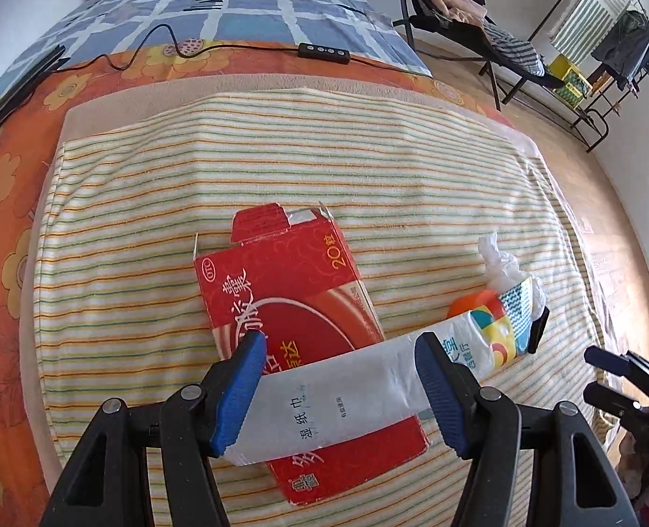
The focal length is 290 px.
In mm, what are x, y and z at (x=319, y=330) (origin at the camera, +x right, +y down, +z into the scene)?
(-3, 31, 132)

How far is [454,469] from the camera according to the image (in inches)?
5.63

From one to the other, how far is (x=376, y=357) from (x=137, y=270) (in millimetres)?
138

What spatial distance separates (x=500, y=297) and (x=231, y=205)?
6.85 inches

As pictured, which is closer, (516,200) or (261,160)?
(261,160)

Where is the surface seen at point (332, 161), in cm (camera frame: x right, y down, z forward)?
(0.6, -7.6, 20.7)

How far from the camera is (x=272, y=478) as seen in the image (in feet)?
0.389

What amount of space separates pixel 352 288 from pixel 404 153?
0.503ft

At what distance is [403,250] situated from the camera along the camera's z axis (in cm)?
19.5

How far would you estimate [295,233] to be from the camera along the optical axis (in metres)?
0.148

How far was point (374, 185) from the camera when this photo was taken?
0.210 metres

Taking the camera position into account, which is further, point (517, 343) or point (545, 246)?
point (545, 246)

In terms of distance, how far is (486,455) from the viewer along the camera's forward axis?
4.8 cm

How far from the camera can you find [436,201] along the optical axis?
0.223 m

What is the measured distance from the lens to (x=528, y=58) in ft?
1.940

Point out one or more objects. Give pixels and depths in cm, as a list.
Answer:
- white wet-wipe packet [337,402]: 10.8 cm
- striped bed blanket [383,154]: 22.6 cm
- red cardboard box [290,303]: 13.4 cm

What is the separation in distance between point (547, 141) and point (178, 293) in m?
2.025

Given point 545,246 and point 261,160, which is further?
point 545,246
